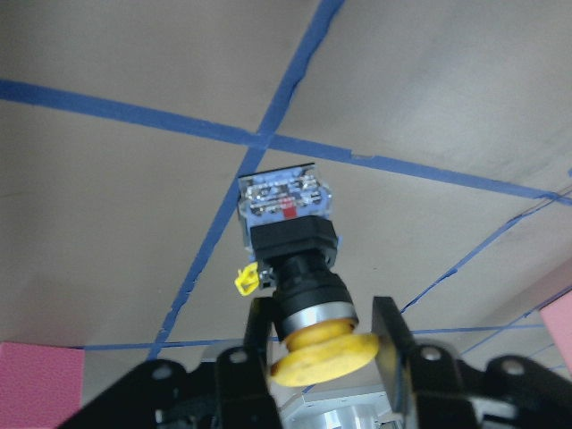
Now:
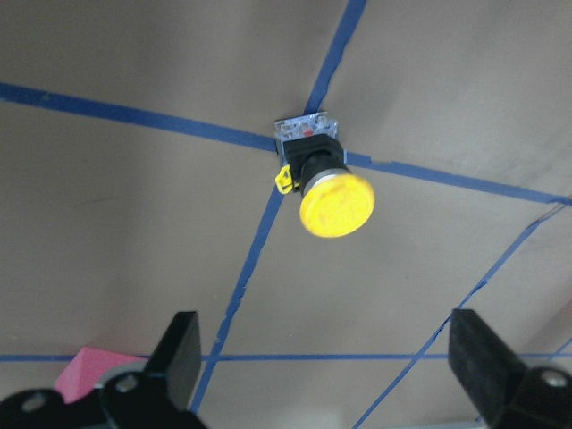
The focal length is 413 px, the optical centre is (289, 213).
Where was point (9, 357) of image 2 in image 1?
out of view
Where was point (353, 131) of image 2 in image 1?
[334, 121]
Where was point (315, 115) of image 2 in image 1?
moved
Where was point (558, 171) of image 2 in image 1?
[554, 167]
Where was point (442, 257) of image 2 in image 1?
[415, 250]
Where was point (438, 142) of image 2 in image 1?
[432, 135]
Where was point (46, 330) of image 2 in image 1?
out of view
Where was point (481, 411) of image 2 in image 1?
on the gripper
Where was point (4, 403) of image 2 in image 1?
on the gripper
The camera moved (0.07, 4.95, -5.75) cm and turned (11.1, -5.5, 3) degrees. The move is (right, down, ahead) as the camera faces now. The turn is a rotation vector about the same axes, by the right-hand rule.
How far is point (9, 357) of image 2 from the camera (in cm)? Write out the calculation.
Same point in image 1: out of view, so can't triangulate
Estimated depth ~ 35.3 cm
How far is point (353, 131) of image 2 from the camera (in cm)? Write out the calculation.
Same point in image 1: (334, 121)
Lens distortion: small
Corrected for the turn = (334, 121) rotated by (-11.1, 5.5, -3) degrees = (370, 199)
Shift in y = 199 - 131 = 68 px
Pixels from centre = 199 - 213 = -14 px
Depth = (focal length * move down - pixels from centre * move ahead) / shift = (413 * 4.95 - (-14) * (-5.75)) / 68 = (2044.35 - 80.5) / 68 = 1963.85 / 68 = 28.9 cm
